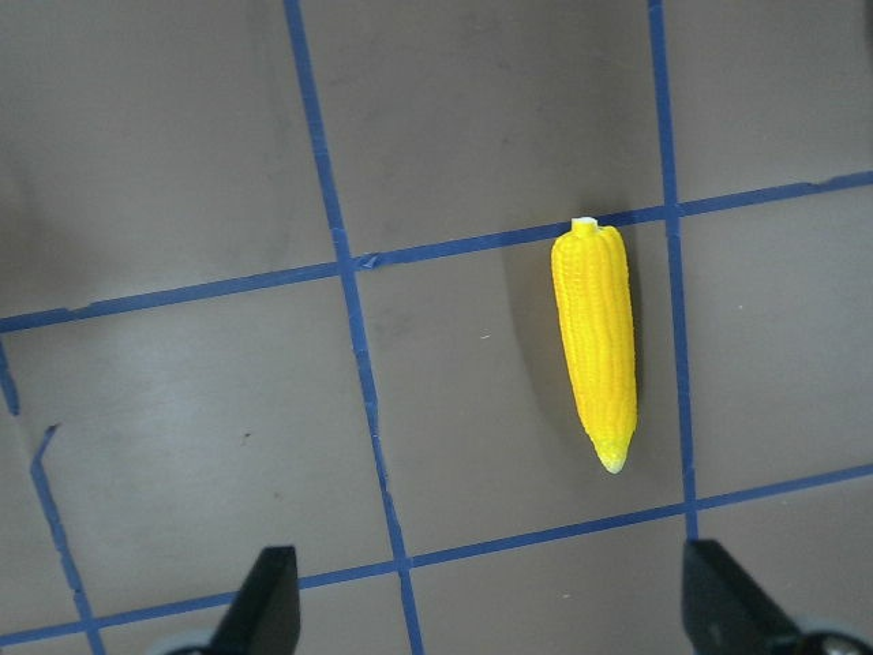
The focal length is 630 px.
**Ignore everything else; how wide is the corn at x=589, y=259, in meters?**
That'd be about 0.047 meters.

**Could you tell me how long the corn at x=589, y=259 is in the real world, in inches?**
Roughly 7.2 inches at its longest.

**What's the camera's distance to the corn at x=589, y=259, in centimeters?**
It's roughly 41.0 centimeters from the lens.

